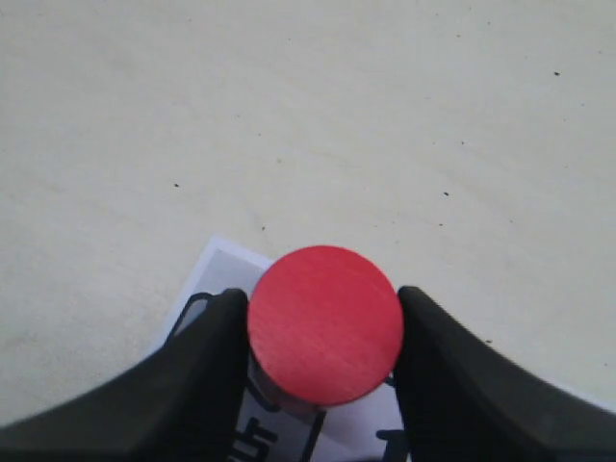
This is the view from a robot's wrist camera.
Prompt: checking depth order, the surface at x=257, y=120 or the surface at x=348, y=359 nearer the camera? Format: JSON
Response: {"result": "surface at x=348, y=359"}

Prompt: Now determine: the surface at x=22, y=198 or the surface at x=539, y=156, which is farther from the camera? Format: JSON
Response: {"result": "surface at x=539, y=156"}

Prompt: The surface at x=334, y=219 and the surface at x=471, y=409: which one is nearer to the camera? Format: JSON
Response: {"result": "surface at x=471, y=409"}

